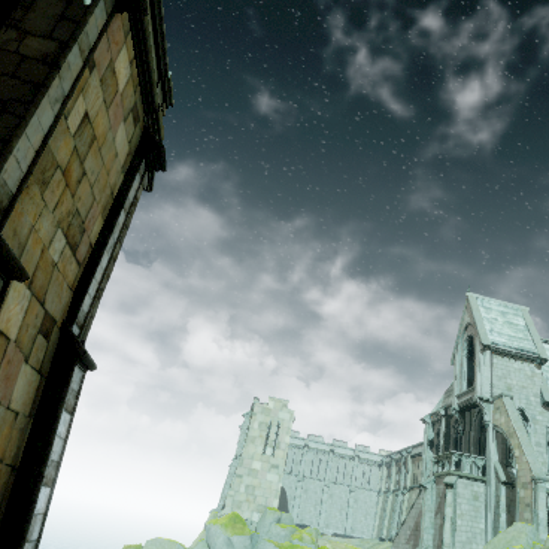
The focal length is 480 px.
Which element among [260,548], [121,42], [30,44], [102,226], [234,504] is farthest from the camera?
[234,504]

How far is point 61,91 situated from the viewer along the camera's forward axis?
22.0 ft

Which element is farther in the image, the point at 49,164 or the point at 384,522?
the point at 384,522

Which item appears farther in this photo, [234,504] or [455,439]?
[234,504]

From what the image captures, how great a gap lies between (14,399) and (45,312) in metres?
1.39

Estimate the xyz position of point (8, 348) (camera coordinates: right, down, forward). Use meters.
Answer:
(-3.55, 1.03, 6.69)

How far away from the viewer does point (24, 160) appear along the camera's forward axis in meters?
6.15

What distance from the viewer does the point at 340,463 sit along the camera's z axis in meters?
64.3

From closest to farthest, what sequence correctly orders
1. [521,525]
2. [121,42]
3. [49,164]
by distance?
[49,164]
[121,42]
[521,525]

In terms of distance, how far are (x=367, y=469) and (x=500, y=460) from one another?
121 ft

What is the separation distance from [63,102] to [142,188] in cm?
476

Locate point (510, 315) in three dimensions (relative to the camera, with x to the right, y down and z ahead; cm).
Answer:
(1975, 351, 3797)

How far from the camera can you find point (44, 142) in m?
6.47

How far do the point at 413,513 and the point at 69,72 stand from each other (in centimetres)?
3822

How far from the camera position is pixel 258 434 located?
52.5m

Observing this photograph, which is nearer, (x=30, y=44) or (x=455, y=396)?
(x=30, y=44)

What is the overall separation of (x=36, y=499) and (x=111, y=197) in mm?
5478

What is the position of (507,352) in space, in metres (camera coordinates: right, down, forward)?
(17.86, 6.05, 34.56)

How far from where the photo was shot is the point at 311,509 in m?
60.8

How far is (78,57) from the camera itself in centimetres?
695

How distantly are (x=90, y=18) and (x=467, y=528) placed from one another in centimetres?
3342

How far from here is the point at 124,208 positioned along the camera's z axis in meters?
10.2

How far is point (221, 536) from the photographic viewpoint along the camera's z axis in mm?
44144
